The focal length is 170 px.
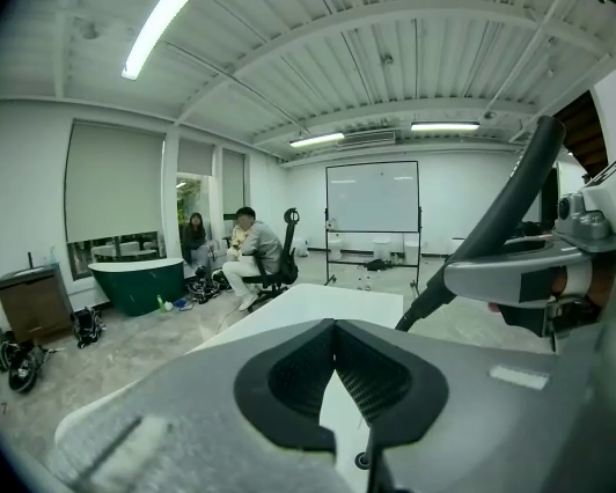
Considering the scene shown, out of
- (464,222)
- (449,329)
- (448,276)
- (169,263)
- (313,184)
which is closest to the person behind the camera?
(448,276)

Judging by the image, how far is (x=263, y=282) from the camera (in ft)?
5.757

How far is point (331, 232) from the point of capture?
88.19 inches

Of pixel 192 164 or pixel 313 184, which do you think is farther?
pixel 313 184

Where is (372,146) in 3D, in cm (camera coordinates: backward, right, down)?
(-316.3, 131.0, -211.2)

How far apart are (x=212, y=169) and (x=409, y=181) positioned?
3353 millimetres

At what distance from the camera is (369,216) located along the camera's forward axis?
2.014 meters

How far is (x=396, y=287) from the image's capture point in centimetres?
215.3

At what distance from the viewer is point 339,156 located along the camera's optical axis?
11.687 ft

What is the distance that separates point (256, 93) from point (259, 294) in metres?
2.466

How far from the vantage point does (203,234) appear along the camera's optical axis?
2.817 m

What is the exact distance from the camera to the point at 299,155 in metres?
4.338

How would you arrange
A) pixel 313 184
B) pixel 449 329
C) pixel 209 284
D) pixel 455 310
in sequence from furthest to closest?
1. pixel 313 184
2. pixel 209 284
3. pixel 455 310
4. pixel 449 329

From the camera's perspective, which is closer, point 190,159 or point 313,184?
point 190,159

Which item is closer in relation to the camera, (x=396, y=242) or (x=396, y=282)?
(x=396, y=282)

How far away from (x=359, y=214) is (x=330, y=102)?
1.836 metres

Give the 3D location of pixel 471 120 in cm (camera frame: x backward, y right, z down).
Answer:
(-181.2, 281.1, -221.0)

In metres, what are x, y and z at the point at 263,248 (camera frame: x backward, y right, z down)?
(-1.752, -0.448, 0.019)

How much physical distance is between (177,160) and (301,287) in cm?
296.0

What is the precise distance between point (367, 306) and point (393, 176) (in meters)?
1.567

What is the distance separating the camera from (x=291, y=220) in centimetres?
179.3

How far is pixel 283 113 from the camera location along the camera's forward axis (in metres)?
2.203

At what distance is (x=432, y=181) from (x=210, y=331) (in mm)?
4419
